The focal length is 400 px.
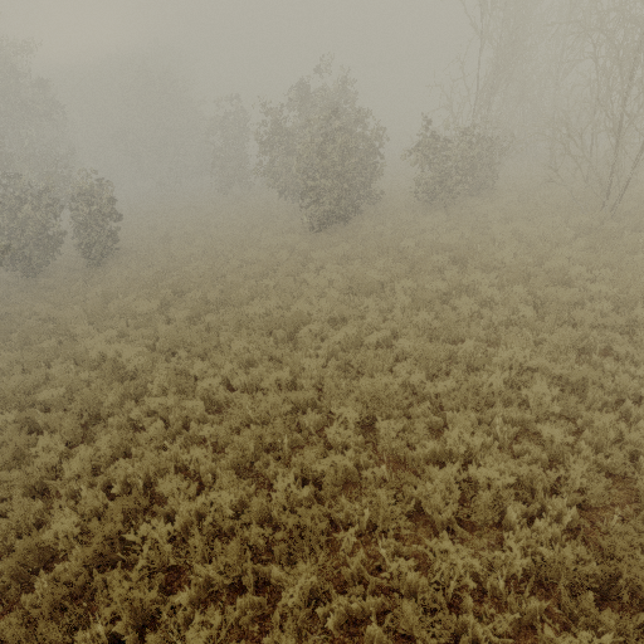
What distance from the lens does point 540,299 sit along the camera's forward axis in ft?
32.2

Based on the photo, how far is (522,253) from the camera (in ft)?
41.4

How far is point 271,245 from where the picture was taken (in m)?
17.8

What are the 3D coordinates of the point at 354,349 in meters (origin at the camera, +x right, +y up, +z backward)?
(0.69, -0.61, -8.94)

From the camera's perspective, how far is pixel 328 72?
22739mm

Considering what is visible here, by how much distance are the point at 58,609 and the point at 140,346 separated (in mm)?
6992

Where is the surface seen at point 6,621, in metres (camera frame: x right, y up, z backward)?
(-3.75, -3.57, -4.46)

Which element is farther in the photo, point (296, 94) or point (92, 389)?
point (296, 94)

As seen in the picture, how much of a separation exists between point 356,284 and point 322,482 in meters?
7.04

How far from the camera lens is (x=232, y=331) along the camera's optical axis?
1057cm

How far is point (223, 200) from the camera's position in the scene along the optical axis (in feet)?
106

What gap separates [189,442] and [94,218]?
1539 centimetres

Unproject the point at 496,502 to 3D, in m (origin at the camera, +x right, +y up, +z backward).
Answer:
(2.12, -2.21, -4.96)

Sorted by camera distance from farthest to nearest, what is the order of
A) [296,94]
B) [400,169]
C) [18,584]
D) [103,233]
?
[400,169], [296,94], [103,233], [18,584]

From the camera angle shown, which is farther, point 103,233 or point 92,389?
point 103,233

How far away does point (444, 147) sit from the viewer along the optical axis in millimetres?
18478

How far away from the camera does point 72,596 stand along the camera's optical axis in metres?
4.82

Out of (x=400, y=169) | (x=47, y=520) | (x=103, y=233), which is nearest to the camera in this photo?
(x=47, y=520)

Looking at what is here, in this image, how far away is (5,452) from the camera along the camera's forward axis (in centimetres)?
688

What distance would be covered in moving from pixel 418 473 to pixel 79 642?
179 inches

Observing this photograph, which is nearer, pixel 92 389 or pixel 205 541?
pixel 205 541
